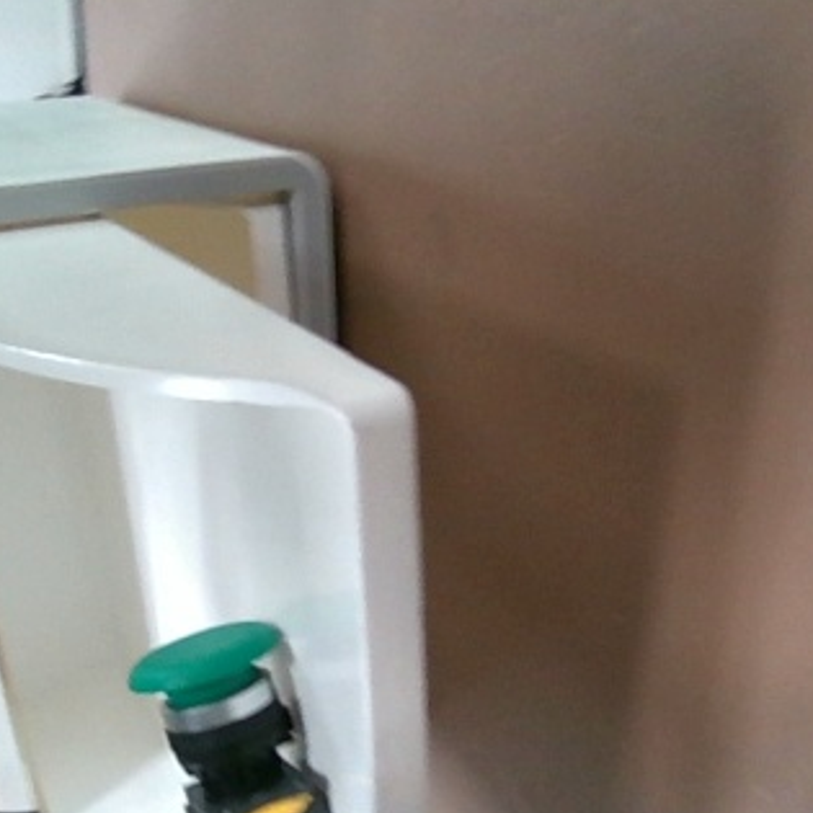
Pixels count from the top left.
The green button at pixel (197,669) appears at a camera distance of 24.3 centimeters.
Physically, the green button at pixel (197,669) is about 3.6 centimeters in length.
